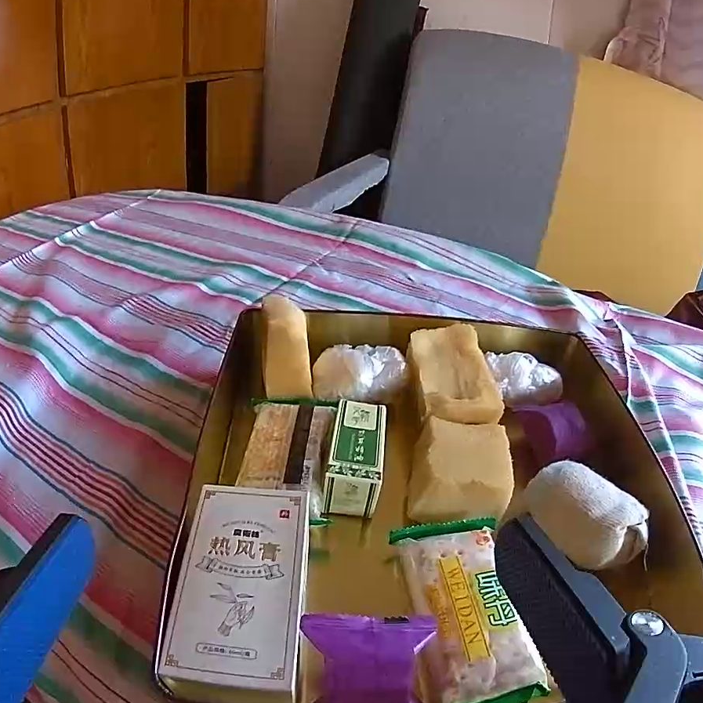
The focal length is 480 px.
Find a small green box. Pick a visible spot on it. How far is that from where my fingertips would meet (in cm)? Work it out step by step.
Where the fingertips would meet: pixel (293, 500), depth ~ 13.1 cm
Small green box: pixel (354, 458), depth ~ 26.5 cm
Forward = object depth - fingertip depth = 26.5 - 13.1 = 13.4 cm
Right of the fingertips ~ 3.4 cm
Down from the fingertips ~ 1.2 cm
Total distance = sqrt(forward**2 + right**2 + down**2) = sqrt(13.4**2 + 3.4**2 + 1.2**2) = 13.9 cm
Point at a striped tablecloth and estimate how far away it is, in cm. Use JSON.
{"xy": [46, 328], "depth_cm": 39.3}
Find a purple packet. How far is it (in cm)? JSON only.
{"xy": [364, 657], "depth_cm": 16.3}
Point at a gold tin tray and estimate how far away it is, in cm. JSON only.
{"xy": [621, 407], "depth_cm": 27.8}
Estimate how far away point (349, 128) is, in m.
1.068
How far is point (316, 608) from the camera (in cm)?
22.5
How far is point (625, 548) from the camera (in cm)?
21.2
